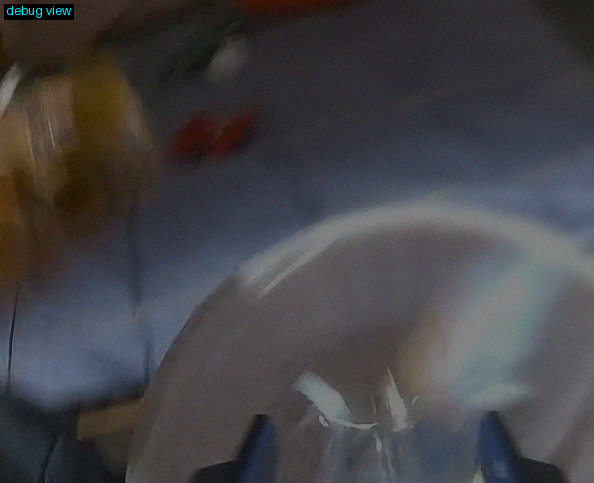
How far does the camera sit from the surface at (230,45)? around 59.0 centimetres
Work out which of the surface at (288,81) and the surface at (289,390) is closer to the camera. the surface at (289,390)
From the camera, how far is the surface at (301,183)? around 40.5 centimetres
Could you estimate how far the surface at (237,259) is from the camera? around 36.6 centimetres
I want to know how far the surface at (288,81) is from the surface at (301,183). around 19.4 centimetres
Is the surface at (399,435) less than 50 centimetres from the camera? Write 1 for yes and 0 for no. 1
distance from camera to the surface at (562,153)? around 35.2 centimetres
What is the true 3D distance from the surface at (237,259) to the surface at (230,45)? around 35.8 centimetres
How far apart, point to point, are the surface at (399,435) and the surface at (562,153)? around 27.5 centimetres
